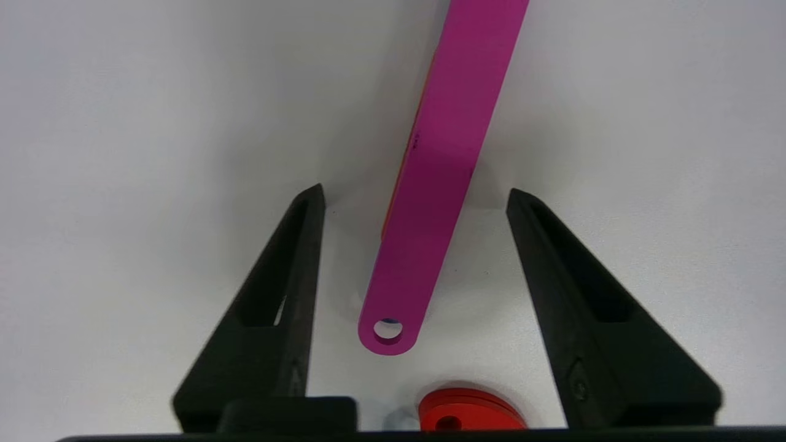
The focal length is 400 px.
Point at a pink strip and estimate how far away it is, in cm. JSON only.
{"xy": [481, 28], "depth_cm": 10.1}
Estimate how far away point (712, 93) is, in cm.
12.2
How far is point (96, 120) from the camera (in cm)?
11.9
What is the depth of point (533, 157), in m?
0.126
